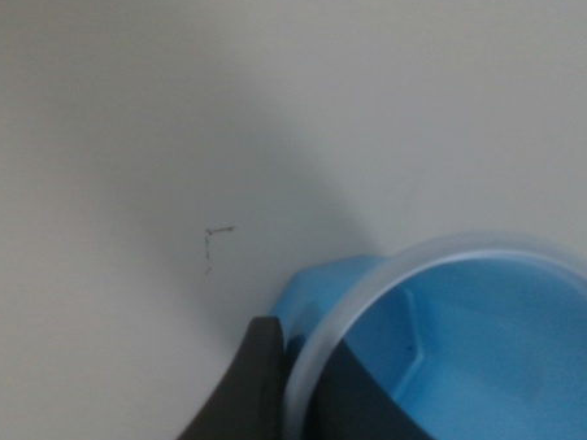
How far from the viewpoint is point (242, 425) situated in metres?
0.079

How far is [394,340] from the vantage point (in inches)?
6.82

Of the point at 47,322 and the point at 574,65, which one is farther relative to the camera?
the point at 574,65

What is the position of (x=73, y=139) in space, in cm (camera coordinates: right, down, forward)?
(-6.3, -2.3, 16.9)

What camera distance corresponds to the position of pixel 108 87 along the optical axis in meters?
0.170

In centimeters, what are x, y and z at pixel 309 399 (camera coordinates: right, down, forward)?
(0.3, 2.9, 9.5)

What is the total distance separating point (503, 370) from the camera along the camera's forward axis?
0.508ft

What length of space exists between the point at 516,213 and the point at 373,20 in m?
0.075

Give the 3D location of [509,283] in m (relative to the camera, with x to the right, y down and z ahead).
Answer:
(0.056, 0.017, 0.155)

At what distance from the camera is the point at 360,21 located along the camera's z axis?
18.0 centimetres

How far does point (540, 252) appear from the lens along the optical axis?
0.186 m

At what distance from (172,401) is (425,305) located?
7.9 cm

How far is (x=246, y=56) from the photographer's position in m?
0.175

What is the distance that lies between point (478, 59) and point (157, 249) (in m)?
0.114

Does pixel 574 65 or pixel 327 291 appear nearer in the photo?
pixel 327 291

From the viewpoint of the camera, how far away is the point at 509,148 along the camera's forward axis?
186 mm

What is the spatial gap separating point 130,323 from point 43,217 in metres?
0.039

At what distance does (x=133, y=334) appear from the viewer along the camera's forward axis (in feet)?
0.558

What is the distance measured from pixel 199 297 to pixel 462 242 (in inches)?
3.21

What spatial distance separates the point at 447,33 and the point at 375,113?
3.4 centimetres
